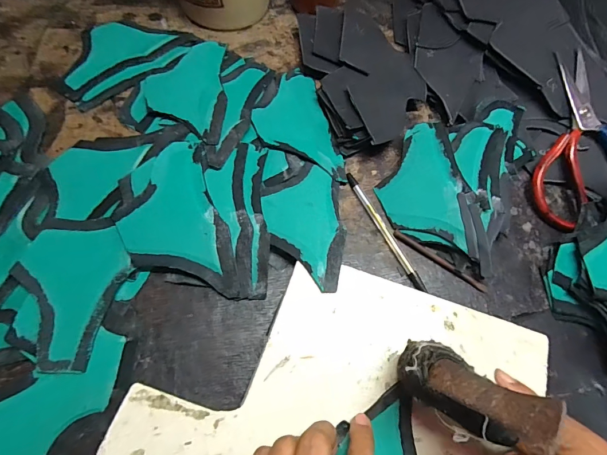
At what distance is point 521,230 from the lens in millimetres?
342

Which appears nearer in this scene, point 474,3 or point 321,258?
point 321,258

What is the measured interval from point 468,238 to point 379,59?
0.725ft

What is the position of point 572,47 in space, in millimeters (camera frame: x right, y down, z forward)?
(294, -196, 361)

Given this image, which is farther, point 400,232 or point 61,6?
point 61,6

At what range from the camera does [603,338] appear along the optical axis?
0.976 feet

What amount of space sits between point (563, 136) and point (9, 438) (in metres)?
0.542

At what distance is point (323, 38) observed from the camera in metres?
0.400

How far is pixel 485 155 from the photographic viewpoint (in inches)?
13.02

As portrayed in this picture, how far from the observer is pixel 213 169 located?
325mm

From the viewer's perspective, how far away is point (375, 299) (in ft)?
0.944

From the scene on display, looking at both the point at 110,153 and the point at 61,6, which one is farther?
the point at 61,6

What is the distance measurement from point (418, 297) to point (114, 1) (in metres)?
0.488

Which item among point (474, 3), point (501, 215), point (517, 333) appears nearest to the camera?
point (517, 333)

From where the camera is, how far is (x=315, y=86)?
0.397m

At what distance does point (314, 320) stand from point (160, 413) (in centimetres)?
12.5

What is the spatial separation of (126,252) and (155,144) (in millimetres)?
104

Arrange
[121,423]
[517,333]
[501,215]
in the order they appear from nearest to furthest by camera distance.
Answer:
[121,423], [517,333], [501,215]

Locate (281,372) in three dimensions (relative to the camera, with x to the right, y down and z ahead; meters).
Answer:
(-0.016, 0.108, 0.263)

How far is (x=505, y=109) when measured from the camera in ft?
1.181

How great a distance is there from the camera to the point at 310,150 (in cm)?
35.5

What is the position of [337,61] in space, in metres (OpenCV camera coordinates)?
(0.039, -0.185, 0.388)

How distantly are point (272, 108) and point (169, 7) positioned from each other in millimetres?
200
